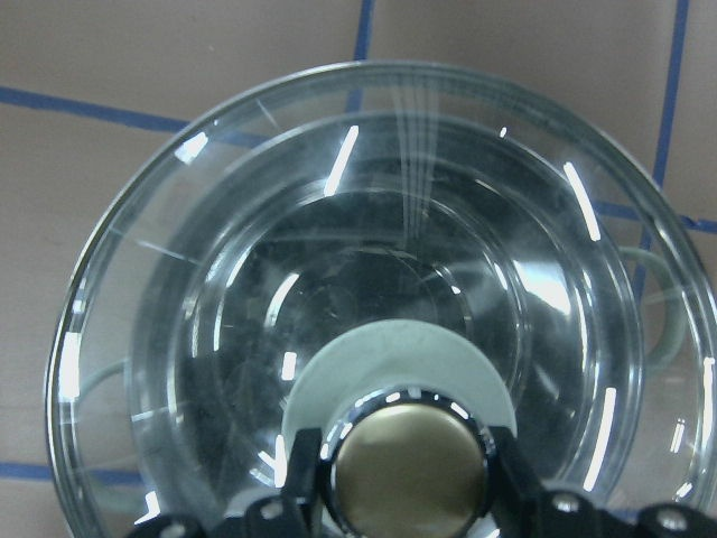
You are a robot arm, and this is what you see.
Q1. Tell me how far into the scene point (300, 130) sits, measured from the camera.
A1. Roughly 0.222 meters

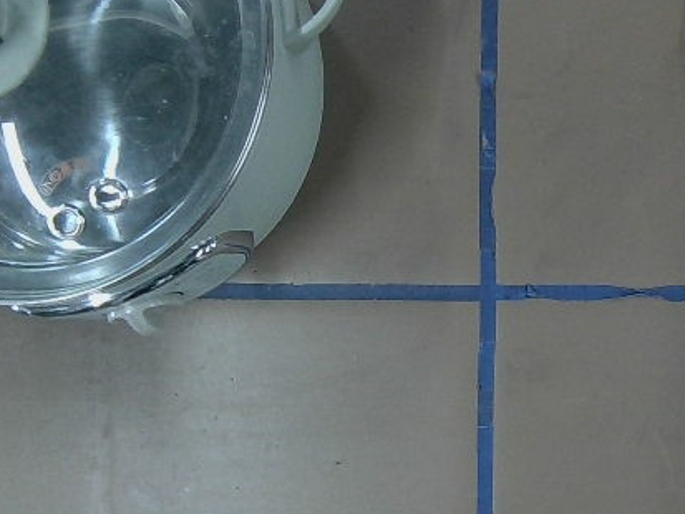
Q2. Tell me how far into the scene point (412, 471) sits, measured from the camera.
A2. Roughly 0.477 meters

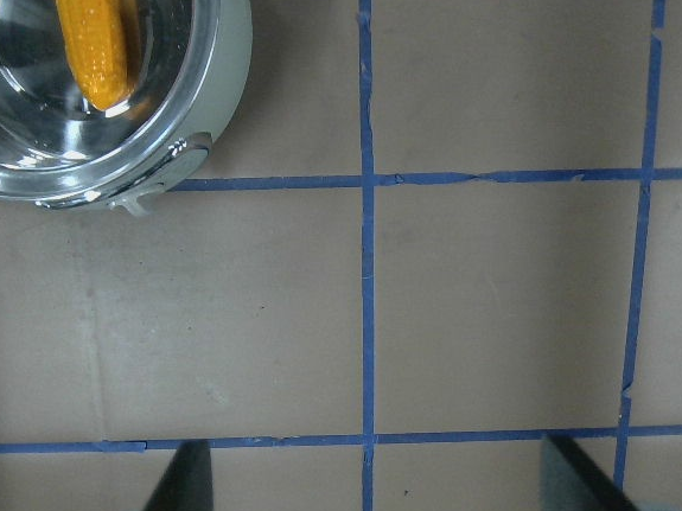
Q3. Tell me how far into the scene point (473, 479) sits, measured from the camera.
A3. Roughly 0.519 meters

